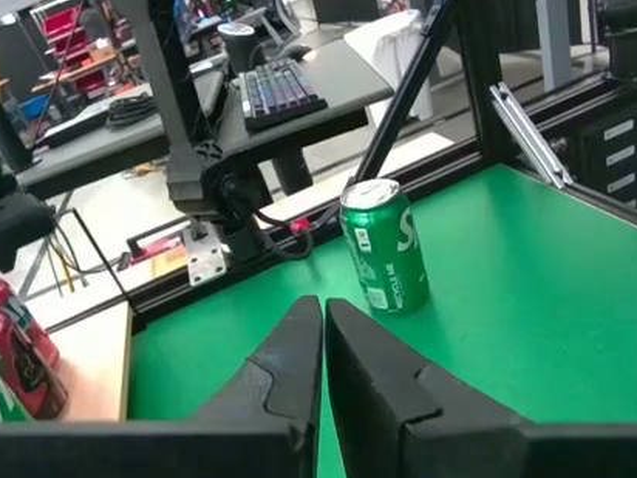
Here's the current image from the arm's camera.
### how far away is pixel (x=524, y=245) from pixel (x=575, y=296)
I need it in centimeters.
~8.9 cm.

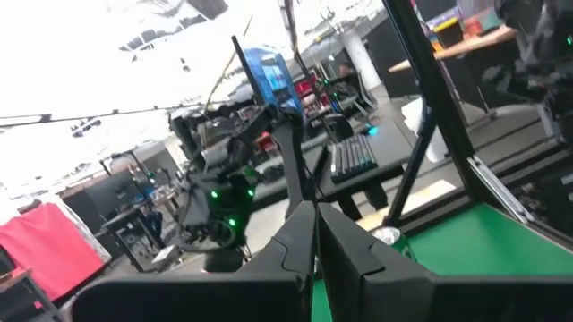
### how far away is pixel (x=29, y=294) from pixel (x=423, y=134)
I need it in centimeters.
~477.7 cm.

